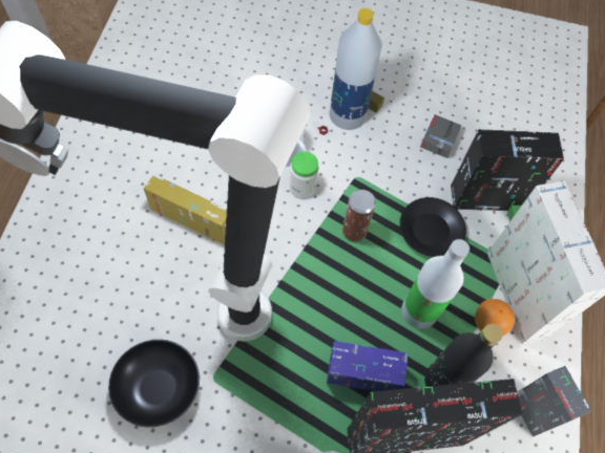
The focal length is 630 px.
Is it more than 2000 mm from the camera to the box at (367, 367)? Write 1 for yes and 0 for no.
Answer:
0
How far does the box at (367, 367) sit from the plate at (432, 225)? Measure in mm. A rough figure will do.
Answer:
approx. 379 mm
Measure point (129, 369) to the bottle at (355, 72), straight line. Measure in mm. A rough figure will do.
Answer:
approx. 732 mm
